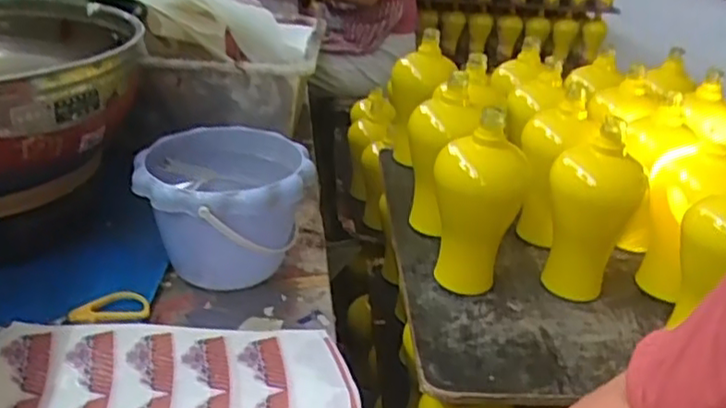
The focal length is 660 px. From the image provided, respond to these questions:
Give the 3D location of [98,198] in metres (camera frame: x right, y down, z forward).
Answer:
(-0.266, -0.006, 0.666)

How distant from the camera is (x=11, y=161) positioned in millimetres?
521

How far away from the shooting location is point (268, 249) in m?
0.580

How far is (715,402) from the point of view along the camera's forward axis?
0.868 ft

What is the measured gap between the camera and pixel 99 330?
533mm

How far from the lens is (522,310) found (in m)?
0.747

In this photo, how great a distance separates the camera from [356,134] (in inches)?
58.37

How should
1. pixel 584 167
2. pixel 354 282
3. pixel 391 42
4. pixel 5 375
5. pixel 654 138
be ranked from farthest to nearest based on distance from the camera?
pixel 391 42 → pixel 354 282 → pixel 654 138 → pixel 584 167 → pixel 5 375

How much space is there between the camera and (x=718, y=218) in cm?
63.0

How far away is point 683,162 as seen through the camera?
732 mm

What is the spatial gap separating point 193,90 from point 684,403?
627 millimetres

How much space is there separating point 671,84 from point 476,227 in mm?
611

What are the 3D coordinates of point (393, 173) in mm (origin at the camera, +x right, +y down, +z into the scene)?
(48, -49, 1053)

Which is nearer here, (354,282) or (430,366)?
(430,366)

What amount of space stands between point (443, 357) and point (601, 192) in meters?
0.245

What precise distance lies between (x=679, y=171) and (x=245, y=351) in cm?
50.9

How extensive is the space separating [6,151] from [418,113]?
498 mm

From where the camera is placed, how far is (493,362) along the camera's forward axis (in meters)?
0.666

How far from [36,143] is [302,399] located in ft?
0.946

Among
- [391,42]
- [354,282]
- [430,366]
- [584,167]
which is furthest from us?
[391,42]

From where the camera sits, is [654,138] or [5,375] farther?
[654,138]

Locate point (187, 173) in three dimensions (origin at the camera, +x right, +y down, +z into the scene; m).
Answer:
(-0.174, -0.031, 0.657)

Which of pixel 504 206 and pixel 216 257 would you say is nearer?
pixel 216 257
